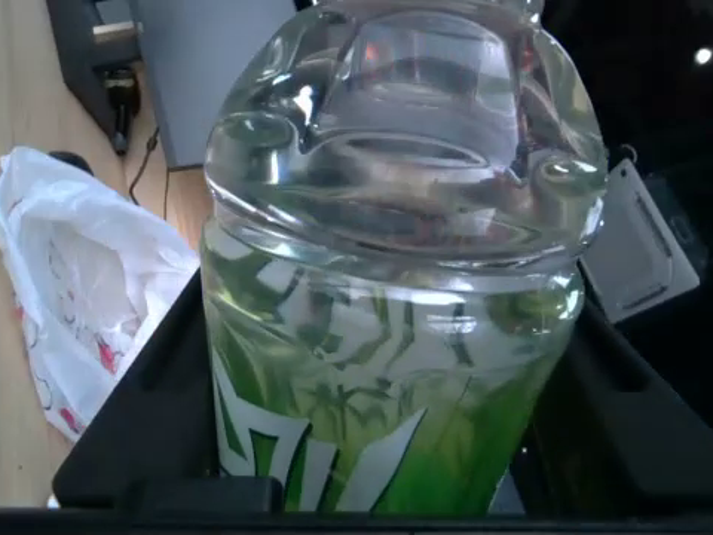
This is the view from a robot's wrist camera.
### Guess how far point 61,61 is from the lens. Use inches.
The camera is 28.1 inches from point 61,61.

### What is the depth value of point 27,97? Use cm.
Close to 55.1 centimeters.

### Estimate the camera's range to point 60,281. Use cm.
That's 49.4 centimeters.

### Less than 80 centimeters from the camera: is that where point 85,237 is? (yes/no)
Yes.

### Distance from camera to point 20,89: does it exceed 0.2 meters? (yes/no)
Yes.

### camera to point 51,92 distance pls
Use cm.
That's 64.3 centimeters.

